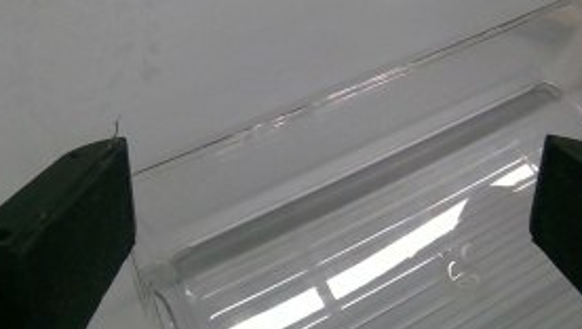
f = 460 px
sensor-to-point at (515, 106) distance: 10.9 inches.
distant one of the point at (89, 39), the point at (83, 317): The point at (89, 39).
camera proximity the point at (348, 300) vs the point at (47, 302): The point at (47, 302).
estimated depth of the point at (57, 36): 12.1 inches.
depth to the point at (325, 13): 12.5 inches.
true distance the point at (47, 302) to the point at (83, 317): 0.5 inches.
